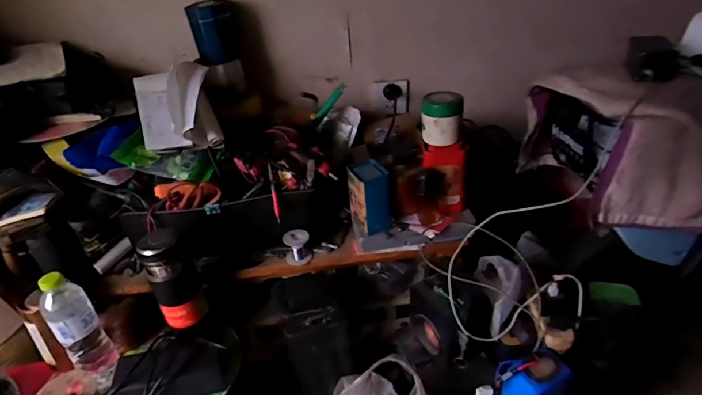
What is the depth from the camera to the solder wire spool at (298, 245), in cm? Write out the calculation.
Edge pixels: (294, 229), (301, 265)
Actual span across the view ≈ 7.3 cm
Span in pixels = √((301 − 294)² + (265 − 229)²) = 37 px
Focal length ≈ 440 px
Distance from the camera = focal length × actual span ÷ span in pixels = 440 × 7.3 ÷ 37 = 86.8 cm
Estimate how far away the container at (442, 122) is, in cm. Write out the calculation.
Edge pixels: (442, 90), (442, 147)
Actual span across the view ≈ 10.6 cm
Span in pixels = 147 − 90 = 57 px
Distance from the camera = focal length × actual span ÷ span in pixels = 440 × 10.6 ÷ 57 = 81.8 cm
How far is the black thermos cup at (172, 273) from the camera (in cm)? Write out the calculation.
Edge pixels: (154, 230), (193, 325)
Actual span across the view ≈ 17.9 cm
Span in pixels = √((193 − 154)² + (325 − 230)²) = 103 px
Distance from the camera = focal length × actual span ÷ span in pixels = 440 × 17.9 ÷ 103 = 76.5 cm
